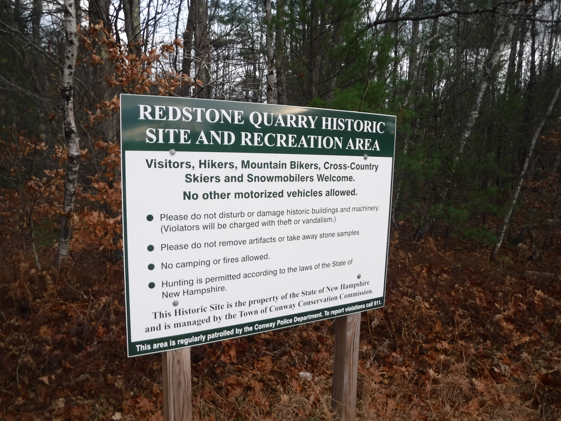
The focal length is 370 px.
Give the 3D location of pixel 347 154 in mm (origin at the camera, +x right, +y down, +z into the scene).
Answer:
(434, -361, 2385)

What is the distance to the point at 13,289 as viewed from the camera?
179 inches

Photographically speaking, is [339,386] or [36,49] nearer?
[339,386]

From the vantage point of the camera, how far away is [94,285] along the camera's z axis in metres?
4.90

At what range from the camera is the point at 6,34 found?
9055 mm

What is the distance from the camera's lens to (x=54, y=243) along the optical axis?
813 cm

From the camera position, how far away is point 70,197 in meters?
5.24

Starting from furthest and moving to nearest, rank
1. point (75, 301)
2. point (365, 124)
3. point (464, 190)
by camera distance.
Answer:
point (464, 190) > point (75, 301) > point (365, 124)

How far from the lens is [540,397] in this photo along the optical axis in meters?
3.42

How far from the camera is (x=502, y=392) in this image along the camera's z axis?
353 cm

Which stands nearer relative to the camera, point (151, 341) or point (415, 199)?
point (151, 341)

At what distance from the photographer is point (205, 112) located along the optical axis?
1893 mm

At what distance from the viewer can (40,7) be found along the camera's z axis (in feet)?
25.5

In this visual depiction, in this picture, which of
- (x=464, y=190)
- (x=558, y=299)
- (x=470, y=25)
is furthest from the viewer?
(x=470, y=25)

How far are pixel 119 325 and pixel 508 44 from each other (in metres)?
17.1

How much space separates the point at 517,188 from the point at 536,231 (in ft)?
14.0

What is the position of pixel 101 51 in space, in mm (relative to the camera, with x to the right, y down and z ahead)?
(-2823, -2511, 5852)

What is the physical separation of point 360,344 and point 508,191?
8.51m

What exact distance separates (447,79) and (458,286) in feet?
24.3

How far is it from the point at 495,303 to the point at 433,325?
1.47 metres

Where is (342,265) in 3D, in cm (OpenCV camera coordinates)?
(41, 36, 245)

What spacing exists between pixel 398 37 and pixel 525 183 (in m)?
5.16

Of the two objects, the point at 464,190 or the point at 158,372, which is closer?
the point at 158,372
